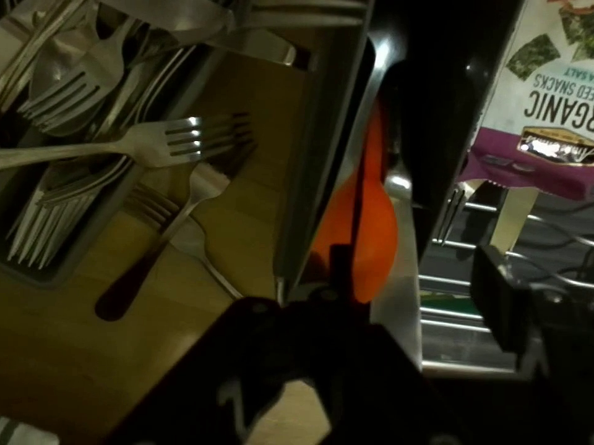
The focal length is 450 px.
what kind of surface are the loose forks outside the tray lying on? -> a light wooden surface
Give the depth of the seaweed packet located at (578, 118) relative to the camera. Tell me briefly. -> The seaweed packet located at (578, 118) sits about 9.2 inches away.
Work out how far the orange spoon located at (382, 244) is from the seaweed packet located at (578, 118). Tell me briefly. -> roughly 6.1 inches
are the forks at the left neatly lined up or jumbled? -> jumbled together
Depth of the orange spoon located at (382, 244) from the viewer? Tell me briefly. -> Maybe 6.4 inches.
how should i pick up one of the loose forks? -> by the handle, away from the tines
